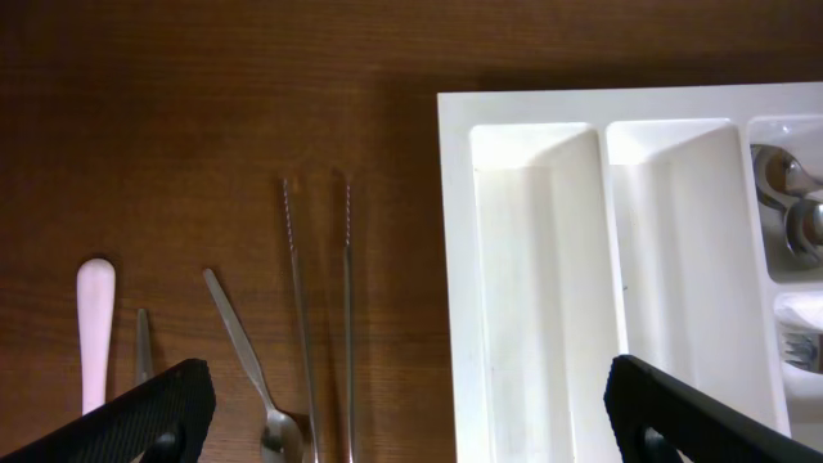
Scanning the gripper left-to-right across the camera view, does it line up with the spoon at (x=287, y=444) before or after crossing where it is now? Before
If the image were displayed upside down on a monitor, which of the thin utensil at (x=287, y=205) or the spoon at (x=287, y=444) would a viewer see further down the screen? The thin utensil
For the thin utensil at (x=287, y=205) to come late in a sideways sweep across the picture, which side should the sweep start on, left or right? Right
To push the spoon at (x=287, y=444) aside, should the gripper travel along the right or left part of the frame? Left
